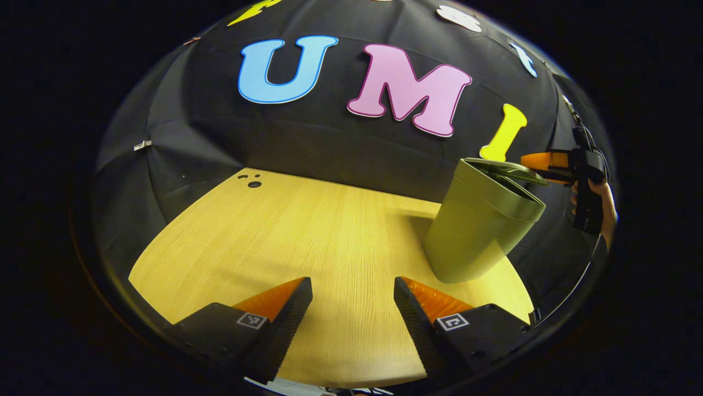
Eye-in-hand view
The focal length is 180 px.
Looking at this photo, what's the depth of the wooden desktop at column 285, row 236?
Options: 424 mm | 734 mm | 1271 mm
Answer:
424 mm
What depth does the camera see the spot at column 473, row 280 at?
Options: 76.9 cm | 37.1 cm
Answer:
37.1 cm
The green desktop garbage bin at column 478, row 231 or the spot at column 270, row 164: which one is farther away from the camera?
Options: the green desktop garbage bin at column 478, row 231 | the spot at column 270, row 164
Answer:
the spot at column 270, row 164
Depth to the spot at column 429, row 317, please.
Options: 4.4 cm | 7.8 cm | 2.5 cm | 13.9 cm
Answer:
7.8 cm
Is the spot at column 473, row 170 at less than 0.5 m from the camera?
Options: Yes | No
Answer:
Yes
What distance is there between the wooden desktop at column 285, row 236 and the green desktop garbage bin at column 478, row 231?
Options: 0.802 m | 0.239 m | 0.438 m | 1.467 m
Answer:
0.438 m
